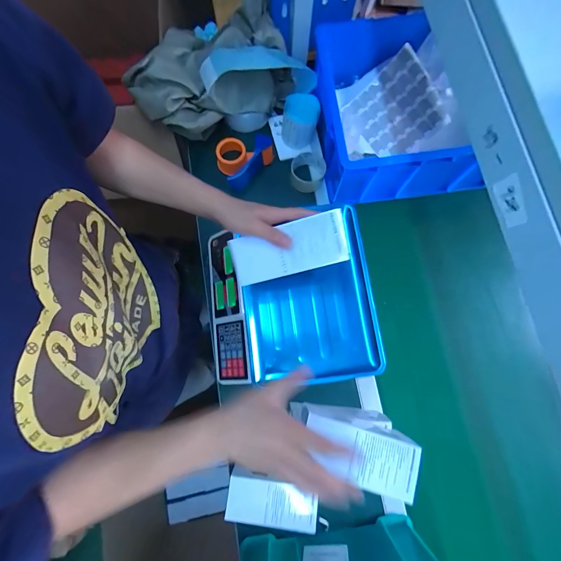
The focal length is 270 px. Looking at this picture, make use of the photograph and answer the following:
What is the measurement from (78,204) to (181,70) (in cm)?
53.4

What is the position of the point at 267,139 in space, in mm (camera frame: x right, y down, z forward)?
(-34, -347, 682)

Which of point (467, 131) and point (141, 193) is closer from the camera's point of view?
point (141, 193)

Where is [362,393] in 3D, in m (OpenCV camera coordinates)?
(0.172, 0.240, 0.569)

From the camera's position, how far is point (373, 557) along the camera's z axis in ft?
1.513

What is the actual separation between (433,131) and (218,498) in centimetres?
140.0

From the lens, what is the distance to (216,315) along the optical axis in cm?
58.4

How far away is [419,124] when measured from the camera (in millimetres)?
662

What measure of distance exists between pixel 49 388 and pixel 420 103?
832 millimetres

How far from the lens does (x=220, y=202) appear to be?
0.384 meters

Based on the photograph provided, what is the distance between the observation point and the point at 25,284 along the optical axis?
0.654 ft

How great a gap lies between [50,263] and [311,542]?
642 mm

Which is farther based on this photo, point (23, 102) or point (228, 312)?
point (228, 312)

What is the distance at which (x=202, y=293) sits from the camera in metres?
0.678

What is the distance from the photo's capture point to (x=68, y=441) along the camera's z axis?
230 mm

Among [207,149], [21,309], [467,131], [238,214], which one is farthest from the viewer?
[207,149]

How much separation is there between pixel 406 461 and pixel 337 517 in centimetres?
30.4

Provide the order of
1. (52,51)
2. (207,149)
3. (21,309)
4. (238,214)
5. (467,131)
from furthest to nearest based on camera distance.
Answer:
(207,149), (467,131), (238,214), (52,51), (21,309)

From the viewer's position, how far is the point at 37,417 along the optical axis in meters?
0.197

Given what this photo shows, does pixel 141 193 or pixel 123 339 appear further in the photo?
pixel 141 193

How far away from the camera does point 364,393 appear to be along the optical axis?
0.570 m

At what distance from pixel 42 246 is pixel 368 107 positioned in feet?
2.451

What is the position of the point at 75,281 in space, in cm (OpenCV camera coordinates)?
(-18.1, 0.1, 23.7)
